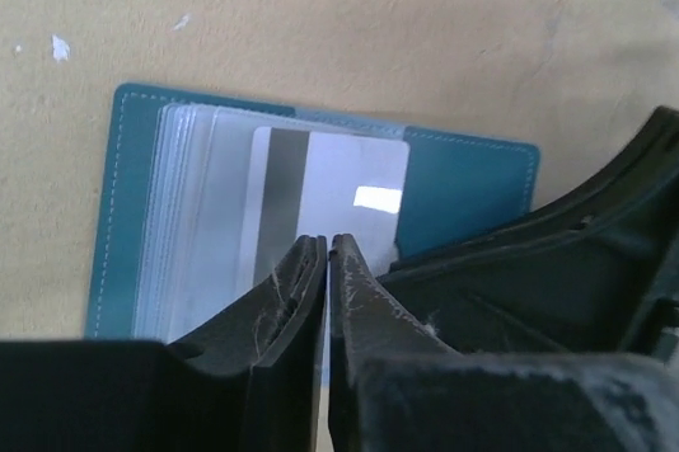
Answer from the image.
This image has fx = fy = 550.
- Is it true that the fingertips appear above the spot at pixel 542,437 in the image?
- Yes.
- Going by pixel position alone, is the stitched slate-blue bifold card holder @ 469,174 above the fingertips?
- Yes.
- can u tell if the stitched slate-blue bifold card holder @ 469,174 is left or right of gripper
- Right.
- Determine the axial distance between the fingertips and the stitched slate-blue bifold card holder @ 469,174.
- 60mm.
